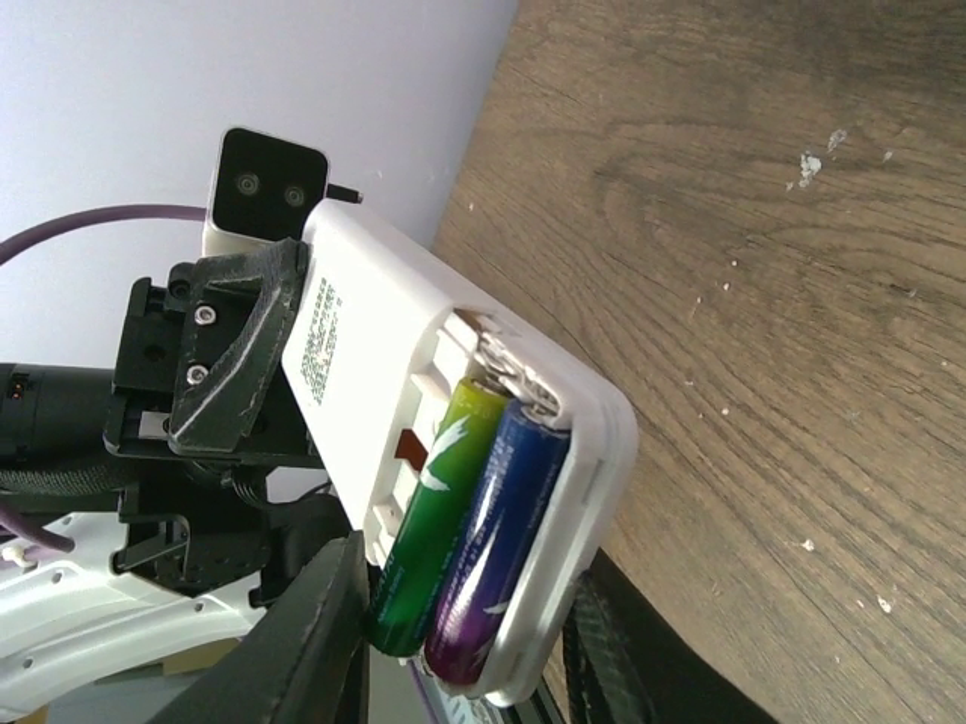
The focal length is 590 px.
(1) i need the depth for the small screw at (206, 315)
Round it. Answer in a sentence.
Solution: The camera is separated from the small screw at (206, 315) by 20 centimeters.
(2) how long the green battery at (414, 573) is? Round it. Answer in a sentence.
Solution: The physical length of the green battery at (414, 573) comes to roughly 4 centimeters.
